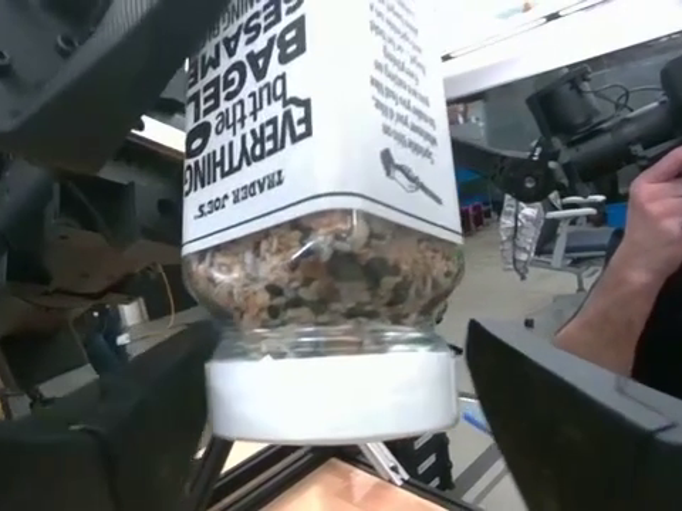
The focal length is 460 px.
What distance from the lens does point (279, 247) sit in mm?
80

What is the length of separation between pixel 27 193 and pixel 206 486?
1.496ft

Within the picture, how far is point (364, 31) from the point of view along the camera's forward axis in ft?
0.275

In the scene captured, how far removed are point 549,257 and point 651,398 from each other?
281.8cm

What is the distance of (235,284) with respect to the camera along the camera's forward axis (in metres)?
0.083

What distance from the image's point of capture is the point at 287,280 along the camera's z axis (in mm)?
79

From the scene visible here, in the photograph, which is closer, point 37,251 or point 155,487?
point 155,487

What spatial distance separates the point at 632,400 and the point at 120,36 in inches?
4.23

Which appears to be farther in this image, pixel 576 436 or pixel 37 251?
pixel 37 251

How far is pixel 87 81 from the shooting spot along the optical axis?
88mm

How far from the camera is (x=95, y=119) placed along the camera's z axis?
3.70 inches

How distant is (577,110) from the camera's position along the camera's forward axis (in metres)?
0.616

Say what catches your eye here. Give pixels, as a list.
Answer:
- person (681,229)

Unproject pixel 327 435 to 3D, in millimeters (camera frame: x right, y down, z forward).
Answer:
(-2, 29, 74)

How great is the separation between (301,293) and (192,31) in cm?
5.8

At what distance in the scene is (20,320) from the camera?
0.577ft

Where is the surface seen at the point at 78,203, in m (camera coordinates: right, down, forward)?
(-0.076, -0.015, 0.128)

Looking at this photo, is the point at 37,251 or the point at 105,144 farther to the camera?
the point at 37,251
